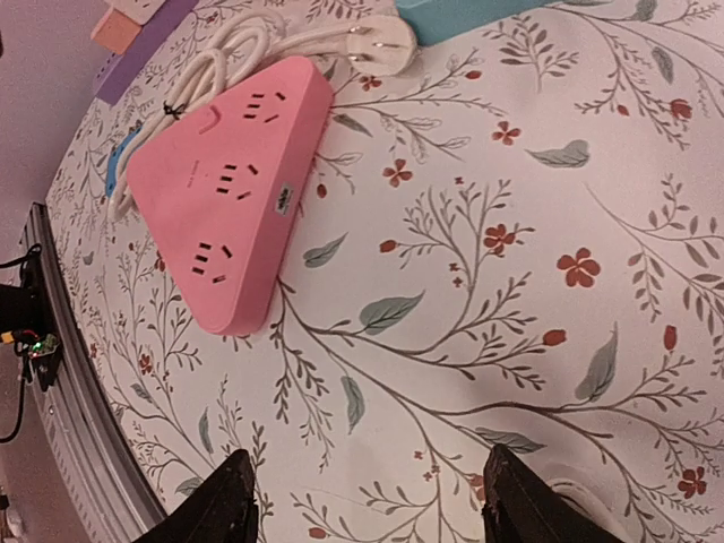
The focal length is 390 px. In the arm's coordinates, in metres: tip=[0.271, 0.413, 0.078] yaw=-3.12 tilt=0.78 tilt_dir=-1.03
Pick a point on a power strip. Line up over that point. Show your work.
Power strip: at (217, 183)
Where the gripper would land: (438, 425)
Gap right in the image ~ -0.095 m
Gap up in the image ~ 0.115 m
Image right, in the arm's axes = (cos(yaw), sin(yaw)) = (cos(-3.12), sin(-3.12)) = (-1.000, -0.022)
Image up, in the arm's axes = (-sin(yaw), cos(yaw)) = (0.022, -1.000)
Move = gap right * image right + gap up * image up = -0.095 * (-1.000, -0.022) + 0.115 * (0.022, -1.000) = (0.098, -0.113) m
Target = tip + move = (0.271, 0.413) + (0.098, -0.113) = (0.369, 0.300) m
Length of the move = sqrt(0.098**2 + (-0.113)**2) = 0.150 m
Already lined up (within 0.02 m)? 0.150 >= 0.02, so no
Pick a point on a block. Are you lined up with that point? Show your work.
Block: at (114, 31)
Where the gripper would land: (438, 425)
Gap right in the image ~ -0.279 m
Gap up in the image ~ 0.341 m
Image right, in the arm's axes = (cos(yaw), sin(yaw)) = (cos(-3.12), sin(-3.12)) = (-1.000, -0.022)
Image up, in the arm's axes = (-sin(yaw), cos(yaw)) = (0.022, -1.000)
Move = gap right * image right + gap up * image up = -0.279 * (-1.000, -0.022) + 0.341 * (0.022, -1.000) = (0.287, -0.335) m
Target = tip + move = (0.271, 0.413) + (0.287, -0.335) = (0.558, 0.078) m
Length of the move = sqrt(0.287**2 + (-0.335)**2) = 0.441 m
Lined up (within 0.02 m)? 0.441 >= 0.02, so no
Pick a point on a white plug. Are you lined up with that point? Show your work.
White plug: at (382, 42)
Where the gripper would land: (438, 425)
Gap right in the image ~ -0.004 m
Gap up in the image ~ 0.176 m
Image right, in the arm's axes = (cos(yaw), sin(yaw)) = (cos(-3.12), sin(-3.12)) = (-1.000, -0.022)
Image up, in the arm's axes = (-sin(yaw), cos(yaw)) = (0.022, -1.000)
Move = gap right * image right + gap up * image up = -0.004 * (-1.000, -0.022) + 0.176 * (0.022, -1.000) = (0.008, -0.176) m
Target = tip + move = (0.271, 0.413) + (0.008, -0.176) = (0.279, 0.237) m
Length of the move = sqrt(0.008**2 + (-0.176)**2) = 0.176 m
Lined up (within 0.02 m)? 0.176 >= 0.02, so no
